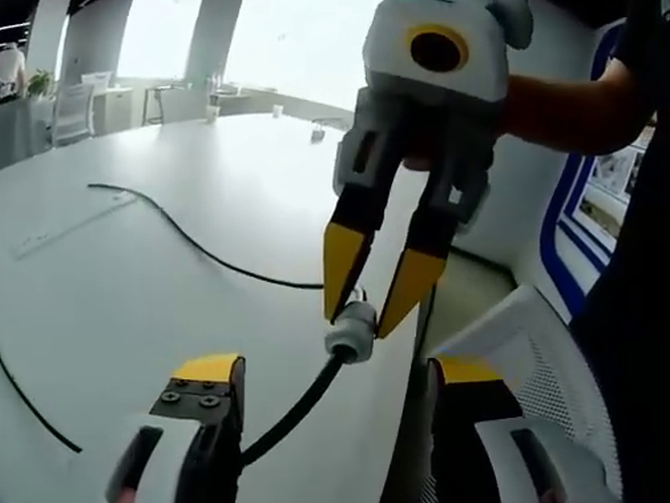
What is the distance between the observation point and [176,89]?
1.15 m

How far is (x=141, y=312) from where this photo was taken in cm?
27.3

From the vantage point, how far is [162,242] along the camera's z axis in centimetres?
38.7

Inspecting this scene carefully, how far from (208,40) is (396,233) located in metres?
3.42

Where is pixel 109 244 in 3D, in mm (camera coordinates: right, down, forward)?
(-356, -5, 341)

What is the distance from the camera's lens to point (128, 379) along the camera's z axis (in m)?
0.20

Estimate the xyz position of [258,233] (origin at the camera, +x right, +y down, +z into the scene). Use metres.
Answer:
(-0.135, -0.031, 0.486)

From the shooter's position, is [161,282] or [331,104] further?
[331,104]

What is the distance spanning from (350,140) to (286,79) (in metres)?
2.87

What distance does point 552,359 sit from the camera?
187 mm

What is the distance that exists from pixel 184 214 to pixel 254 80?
9.044 feet

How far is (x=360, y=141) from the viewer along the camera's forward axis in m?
0.14

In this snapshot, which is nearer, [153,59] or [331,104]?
[331,104]

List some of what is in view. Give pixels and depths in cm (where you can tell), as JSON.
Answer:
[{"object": "cable", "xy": [293, 414]}, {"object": "gland", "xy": [351, 337], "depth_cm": 12.3}]

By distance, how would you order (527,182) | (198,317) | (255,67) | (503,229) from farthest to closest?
1. (255,67)
2. (503,229)
3. (527,182)
4. (198,317)

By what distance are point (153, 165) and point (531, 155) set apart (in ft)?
8.38

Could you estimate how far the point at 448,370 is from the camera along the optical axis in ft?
0.31

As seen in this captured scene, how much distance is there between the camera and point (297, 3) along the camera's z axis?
1.99 metres
